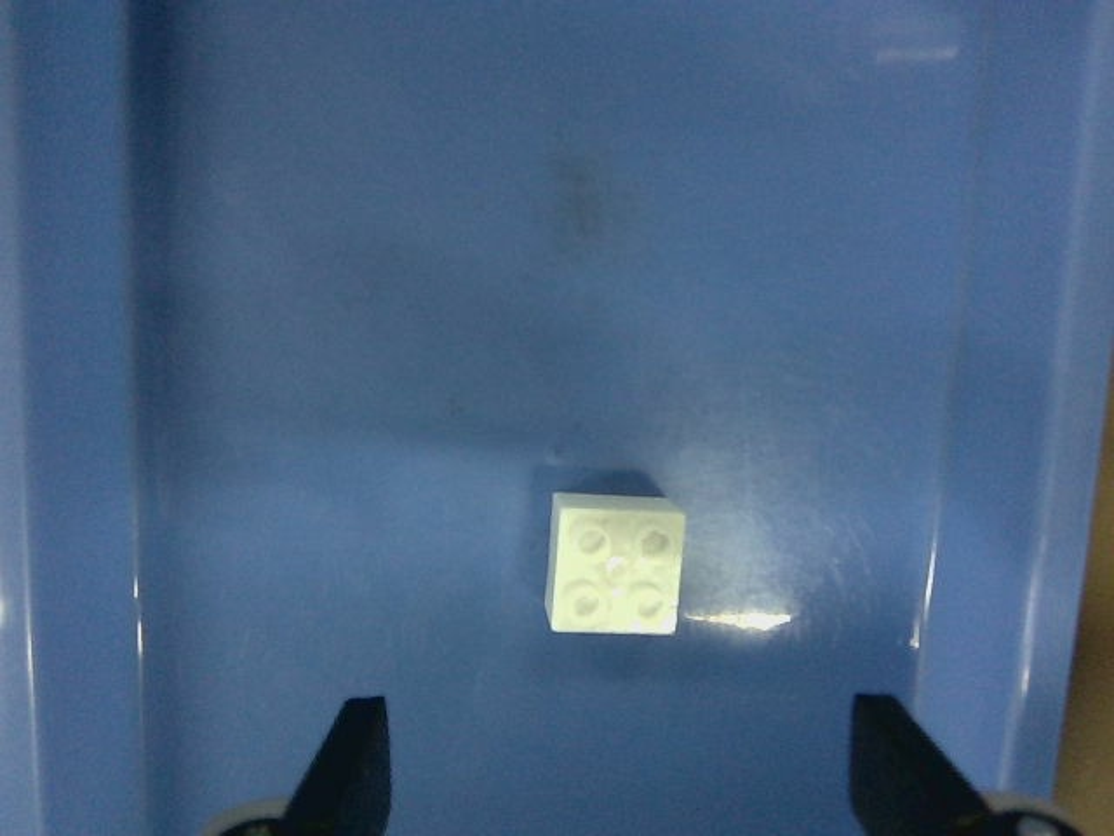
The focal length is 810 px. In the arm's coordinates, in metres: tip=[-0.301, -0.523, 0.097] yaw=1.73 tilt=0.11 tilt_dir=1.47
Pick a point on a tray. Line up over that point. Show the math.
Tray: at (350, 262)
Going straight down, the gripper lands at: (579, 589)
Error right in the image ≈ -0.064 m
Error up in the image ≈ 0.093 m
Image right, in the arm's axes = (cos(yaw), sin(yaw)) = (cos(1.73), sin(1.73)) = (-0.159, 0.987)
Image up, in the arm's axes = (-sin(yaw), cos(yaw)) = (-0.987, -0.159)
Move = error right × image right + error up × image up = -0.064 × (-0.159, 0.987) + 0.093 × (-0.987, -0.159) = (-0.082, -0.078) m
Goal = tip + move = (-0.301, -0.523) + (-0.082, -0.078) = (-0.383, -0.601) m
Length of the move = √((-0.082)² + (-0.078)²) = 0.113 m
Lined up before moving (within 0.02 m)? 0.113 ≥ 0.02, so no
